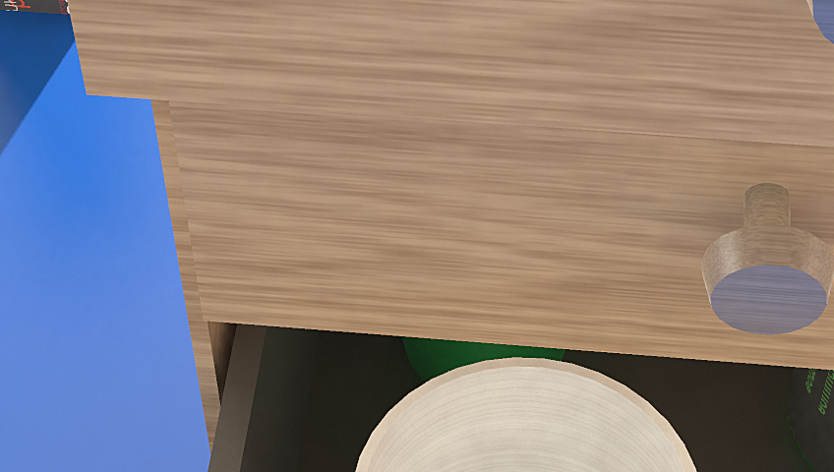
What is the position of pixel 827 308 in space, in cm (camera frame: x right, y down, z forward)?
(9.5, 1.7, 44.5)

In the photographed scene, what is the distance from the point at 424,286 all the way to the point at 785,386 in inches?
8.06

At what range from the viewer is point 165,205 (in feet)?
2.794

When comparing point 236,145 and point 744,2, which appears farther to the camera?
point 236,145

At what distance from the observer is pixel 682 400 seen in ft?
2.020

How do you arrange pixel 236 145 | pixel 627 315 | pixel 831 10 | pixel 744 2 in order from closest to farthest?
1. pixel 831 10
2. pixel 744 2
3. pixel 236 145
4. pixel 627 315

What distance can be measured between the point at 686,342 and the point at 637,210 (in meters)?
0.050

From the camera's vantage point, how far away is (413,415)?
0.525m

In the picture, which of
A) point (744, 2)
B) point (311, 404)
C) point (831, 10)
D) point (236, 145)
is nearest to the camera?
point (831, 10)

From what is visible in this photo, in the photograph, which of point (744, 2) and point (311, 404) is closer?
point (744, 2)

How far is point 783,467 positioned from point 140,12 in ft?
1.106

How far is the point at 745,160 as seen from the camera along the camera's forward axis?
409mm

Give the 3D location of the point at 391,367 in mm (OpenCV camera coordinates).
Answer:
(-8, 43, 625)

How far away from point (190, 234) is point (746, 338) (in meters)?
0.134

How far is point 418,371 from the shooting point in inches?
24.42

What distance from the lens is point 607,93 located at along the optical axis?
0.328m

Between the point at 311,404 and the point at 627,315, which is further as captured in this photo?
the point at 311,404

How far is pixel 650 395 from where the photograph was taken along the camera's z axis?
617 millimetres

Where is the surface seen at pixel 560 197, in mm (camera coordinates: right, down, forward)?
(31, -9, 424)

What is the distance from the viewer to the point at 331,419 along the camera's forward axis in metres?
0.612

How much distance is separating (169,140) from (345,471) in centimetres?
18.9

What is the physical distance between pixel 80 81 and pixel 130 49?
0.580 meters

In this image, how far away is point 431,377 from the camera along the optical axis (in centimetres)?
61.3
